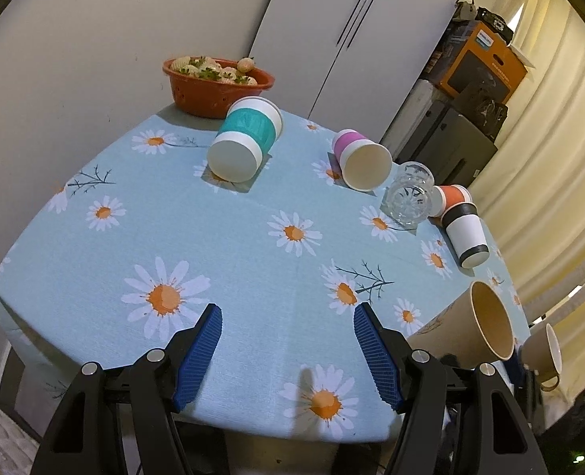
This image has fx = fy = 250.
Input: Find the pink cup and give the pixel.
Output: (362, 164)
Input: Tell me how far it is between the surface at (367, 321) and the surface at (204, 332). Answer in a sentence.
Output: They're about 7.0 centimetres apart.
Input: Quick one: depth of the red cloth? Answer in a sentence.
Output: The camera can't see the red cloth from here.
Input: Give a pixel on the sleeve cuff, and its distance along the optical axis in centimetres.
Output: I can't spot any sleeve cuff.
